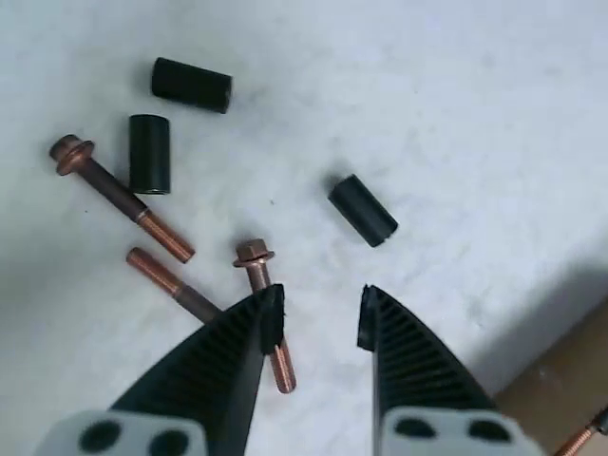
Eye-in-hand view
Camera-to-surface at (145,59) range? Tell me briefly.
Maybe 19.9 cm.
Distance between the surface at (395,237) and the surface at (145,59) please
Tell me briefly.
Best guess: 14.5 cm.
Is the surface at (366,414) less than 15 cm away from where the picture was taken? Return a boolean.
False
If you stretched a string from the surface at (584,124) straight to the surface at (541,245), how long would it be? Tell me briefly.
Roughly 6.8 cm in a straight line.
